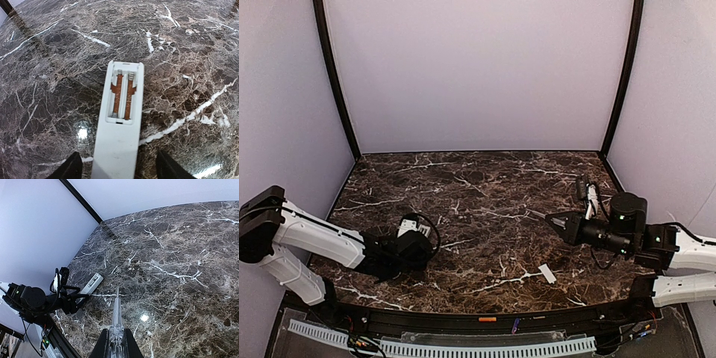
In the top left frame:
Depth-wise, along the approach, the remote control at pixel column 117, row 142 lies in front of the fingers by 9 mm.
In the eye-in-hand camera, the up/down gap between the gripper's aim and the remote control at pixel column 117, row 142 is 9 mm up.
